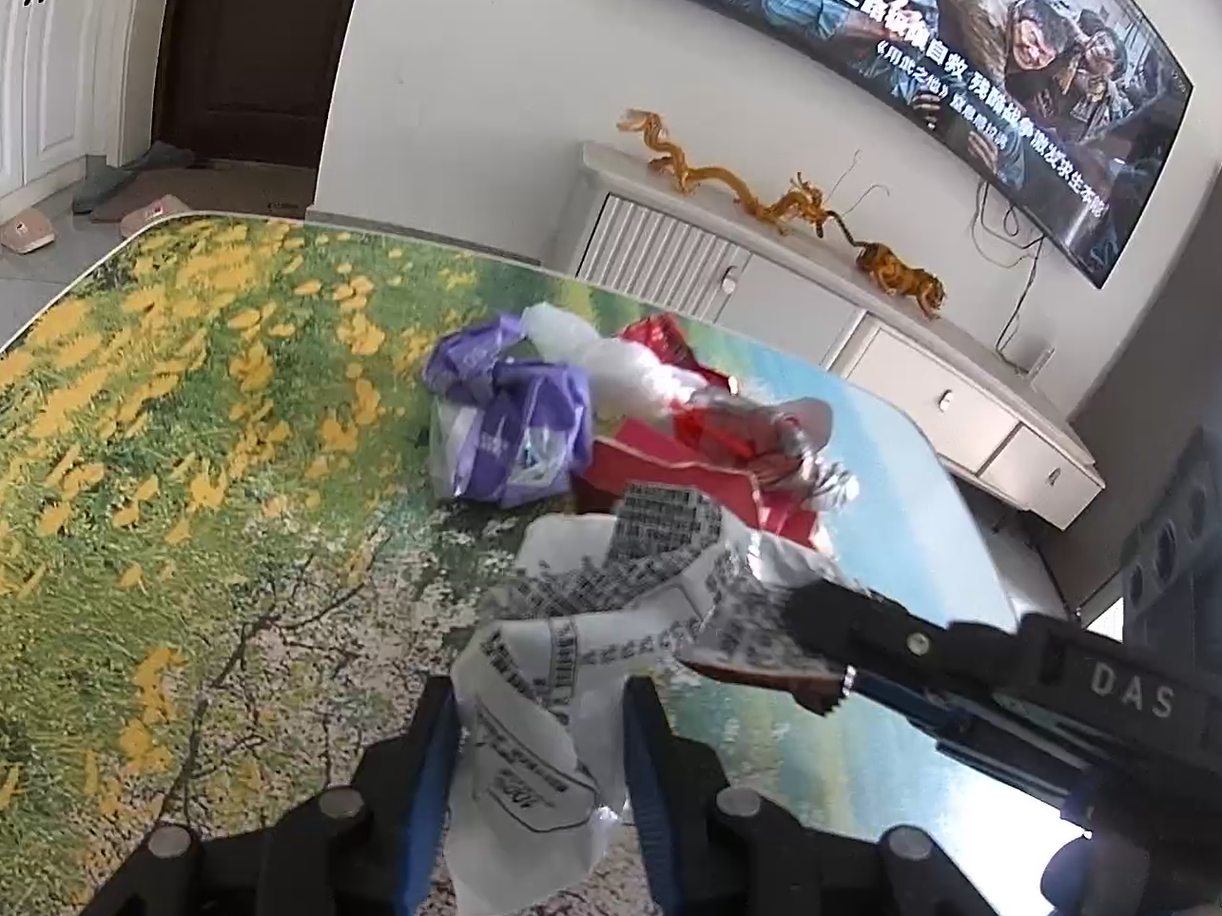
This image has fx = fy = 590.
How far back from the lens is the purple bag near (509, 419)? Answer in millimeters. 182
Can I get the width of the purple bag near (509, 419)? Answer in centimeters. 5
